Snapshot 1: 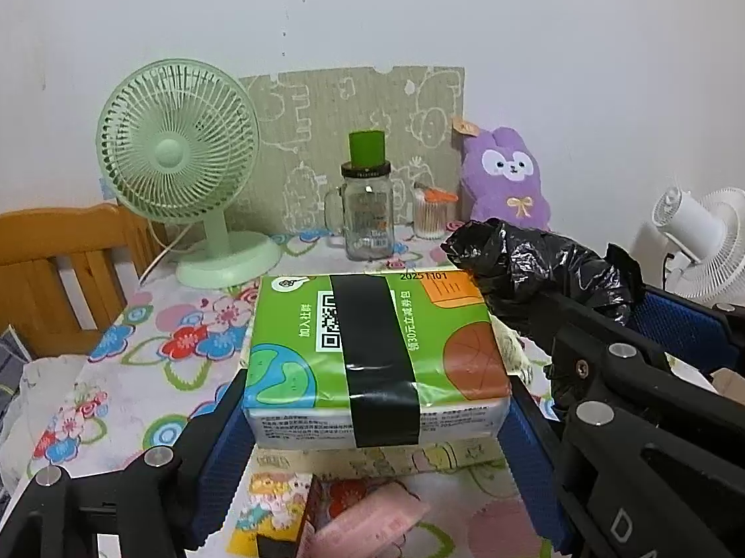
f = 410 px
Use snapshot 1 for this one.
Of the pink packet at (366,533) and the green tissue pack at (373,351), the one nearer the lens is the green tissue pack.
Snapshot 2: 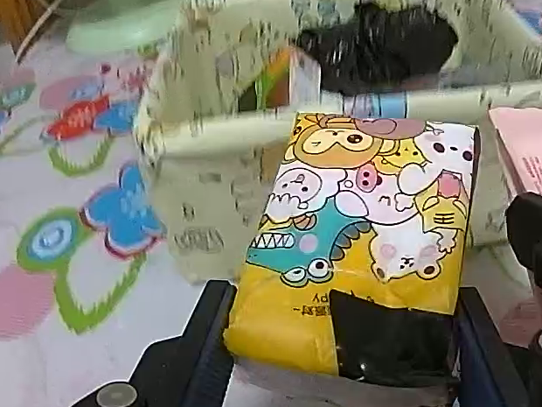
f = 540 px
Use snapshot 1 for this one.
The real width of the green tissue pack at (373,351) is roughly 68 mm.
